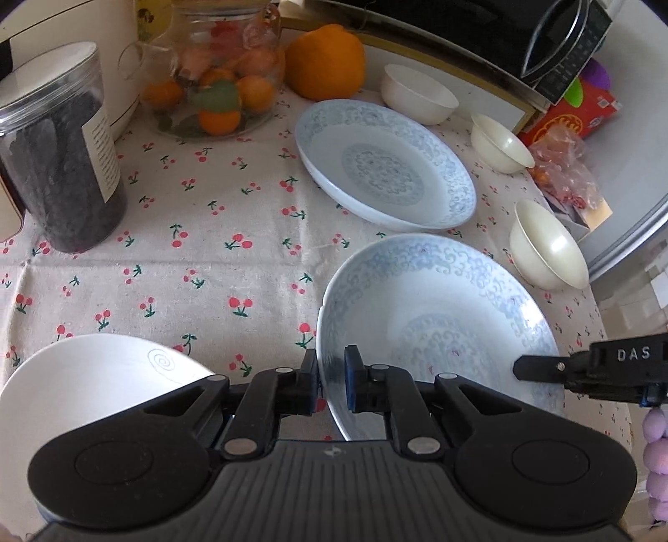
nearer to lens (the point at (x=560, y=252) / the point at (x=155, y=283)):
the point at (x=155, y=283)
lens-to-pale blue patterned plate at (x=439, y=325) distance:
20 cm
camera depth of the point at (x=266, y=411):
7 cm
pixel of the red snack bag:
(x=563, y=121)
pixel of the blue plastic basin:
not in the image
depth order the point at (x=294, y=292) vs the big orange - farther:
the big orange
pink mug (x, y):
not in view
the white plate at (x=96, y=375) distance from viewpoint:
11 cm
